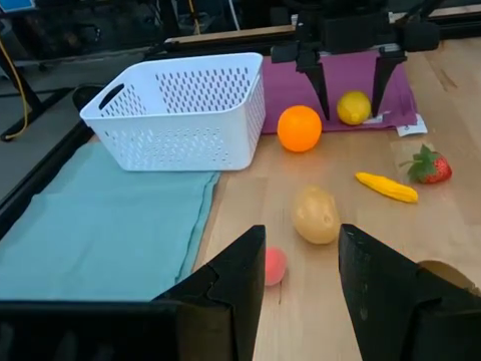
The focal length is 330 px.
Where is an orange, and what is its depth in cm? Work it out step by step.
Position in the image: (300, 127)
Opposite edges: (299, 105), (299, 152)
Apparent span = 152 − 105 = 47 px
Actual span ≈ 5.4 cm
Distance from the camera = focal length × actual span ÷ apparent span = 330 × 5.4 ÷ 47 = 37.9 cm
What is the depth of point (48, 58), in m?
3.30
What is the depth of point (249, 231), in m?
0.10
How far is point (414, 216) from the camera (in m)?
0.30
